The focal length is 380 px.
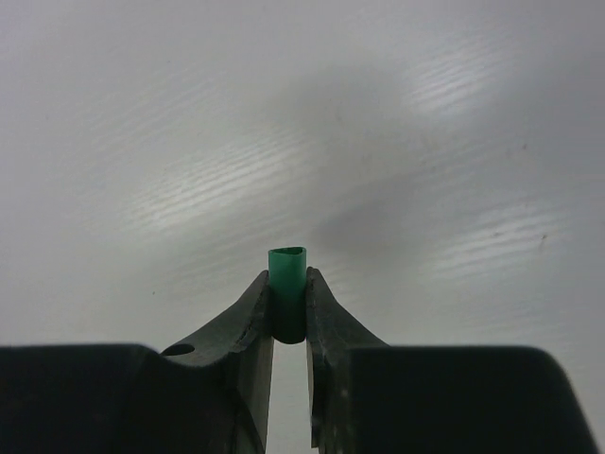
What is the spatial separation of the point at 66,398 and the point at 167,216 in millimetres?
166

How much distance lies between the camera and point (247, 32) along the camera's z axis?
0.513ft

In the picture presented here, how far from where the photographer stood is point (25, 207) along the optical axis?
203 mm

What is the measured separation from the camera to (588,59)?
0.138m

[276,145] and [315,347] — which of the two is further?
[276,145]

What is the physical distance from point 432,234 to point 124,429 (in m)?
0.155

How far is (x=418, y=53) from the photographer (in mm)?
147

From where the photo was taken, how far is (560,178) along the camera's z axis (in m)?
0.151

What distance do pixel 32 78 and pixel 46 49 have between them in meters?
0.017

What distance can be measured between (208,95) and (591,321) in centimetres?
20.0

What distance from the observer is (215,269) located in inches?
7.58

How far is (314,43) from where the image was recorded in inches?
6.02

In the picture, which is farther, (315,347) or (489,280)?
(489,280)

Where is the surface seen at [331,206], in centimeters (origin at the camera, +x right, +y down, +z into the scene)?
(1.2, -1.1, 17.2)

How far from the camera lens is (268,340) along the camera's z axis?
0.108 meters

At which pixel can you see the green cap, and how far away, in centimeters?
(287, 265), 12.1 centimeters

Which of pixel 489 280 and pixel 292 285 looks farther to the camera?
pixel 489 280

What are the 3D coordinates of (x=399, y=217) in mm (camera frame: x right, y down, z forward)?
(43, -6, 168)
